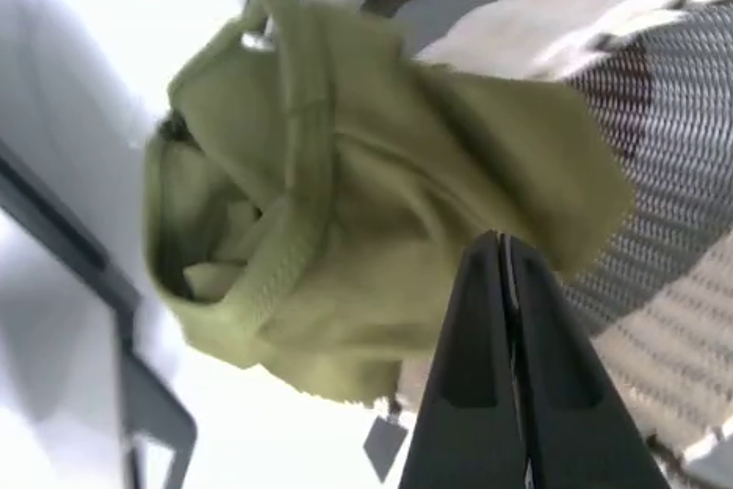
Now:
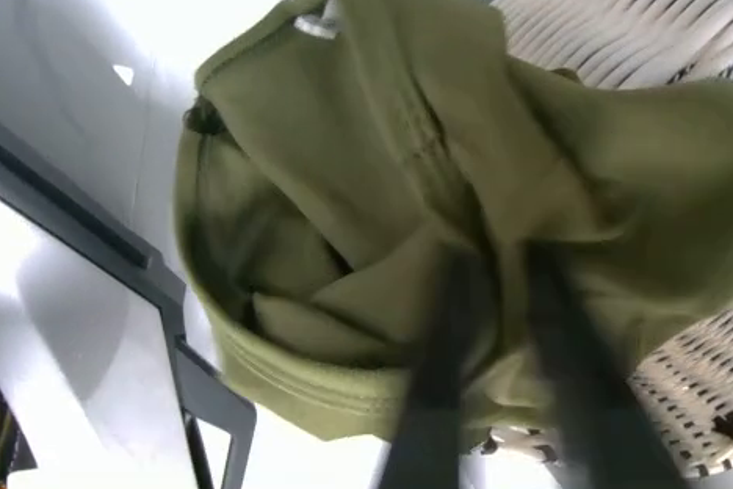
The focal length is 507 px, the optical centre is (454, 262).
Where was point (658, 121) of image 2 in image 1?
[504, 97]
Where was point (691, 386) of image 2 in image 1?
hidden
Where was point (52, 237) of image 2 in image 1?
[24, 229]
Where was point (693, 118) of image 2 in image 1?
[529, 95]
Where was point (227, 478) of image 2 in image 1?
out of view
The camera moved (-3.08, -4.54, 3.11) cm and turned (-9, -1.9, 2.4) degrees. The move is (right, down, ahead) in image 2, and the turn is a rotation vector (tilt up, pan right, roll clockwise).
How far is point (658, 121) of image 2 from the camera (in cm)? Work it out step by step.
Match in image 1: (504, 97)
Lens distortion: small
Corrected for the turn = (504, 97) rotated by (9, 1.9, -2.4) degrees = (516, 0)
Disparity in x = 516 - 658 = -142 px
Pixels from centre = 516 - 454 = 62 px
Depth = (focal length * move right - pixels from centre * move ahead) / disparity = (507 * (-3.08) - 62 * 3.11) / (-142) = (-1561.56 - 192.82) / (-142) = -1754.38 / (-142) = 12.4 cm
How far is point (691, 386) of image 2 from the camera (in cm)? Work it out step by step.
Match in image 1: hidden, so can't triangulate
Estimated depth ≈ 36.7 cm
